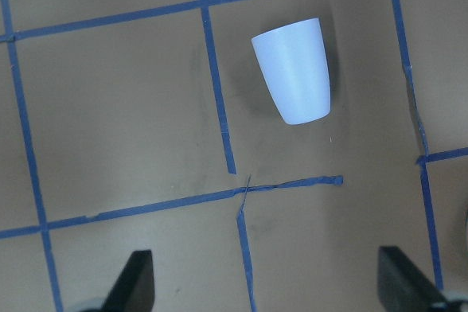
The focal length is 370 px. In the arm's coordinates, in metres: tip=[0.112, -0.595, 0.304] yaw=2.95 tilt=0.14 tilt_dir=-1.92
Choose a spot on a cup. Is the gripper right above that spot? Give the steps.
Cup: at (290, 51)
Where the gripper would land: (243, 177)
Offset right in the picture ≈ 0.051 m
Offset up in the picture ≈ 0.140 m
Picture right, in the arm's axes = (cos(yaw), sin(yaw)) = (cos(2.95), sin(2.95)) = (-0.982, 0.190)
Picture up, in the arm's axes = (-sin(yaw), cos(yaw)) = (-0.190, -0.982)
Move = offset right × picture right + offset up × picture up = 0.051 × (-0.982, 0.190) + 0.140 × (-0.190, -0.982) = (-0.077, -0.128) m
Goal = tip + move = (0.112, -0.595) + (-0.077, -0.128) = (0.035, -0.723) m
Length of the move = √((-0.077)² + (-0.128)²) = 0.149 m
Lined up (within 0.02 m)? 0.149 ≥ 0.02, so no
